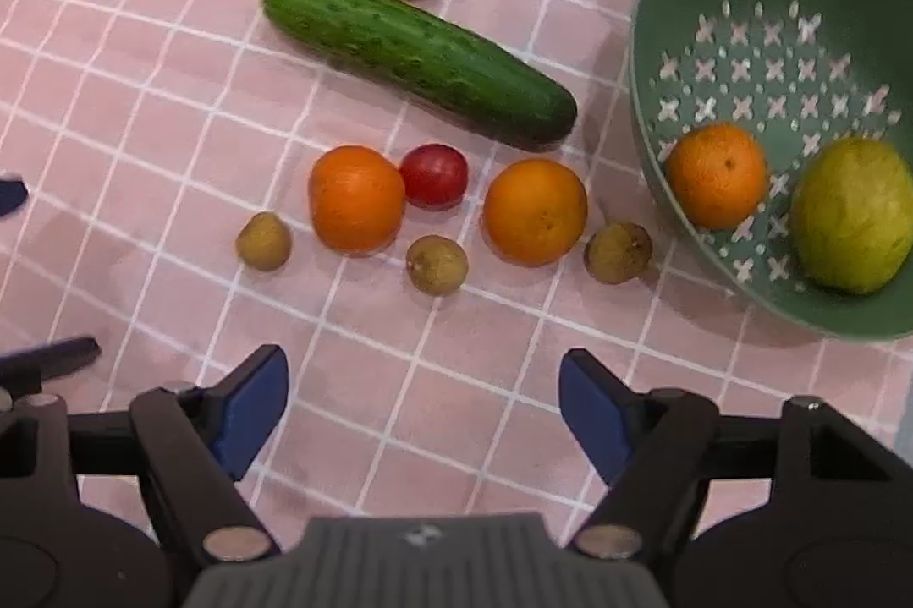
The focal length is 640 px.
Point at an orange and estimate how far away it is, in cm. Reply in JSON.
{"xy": [535, 211], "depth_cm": 24.8}
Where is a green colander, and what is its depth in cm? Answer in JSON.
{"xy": [794, 21], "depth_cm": 28.2}
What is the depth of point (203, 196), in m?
0.301
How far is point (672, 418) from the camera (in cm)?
8.6
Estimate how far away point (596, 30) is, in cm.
29.7
